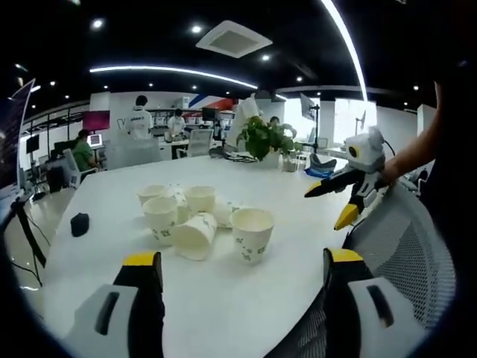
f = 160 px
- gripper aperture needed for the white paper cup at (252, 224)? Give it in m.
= 0.057
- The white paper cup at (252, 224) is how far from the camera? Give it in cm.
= 27.0
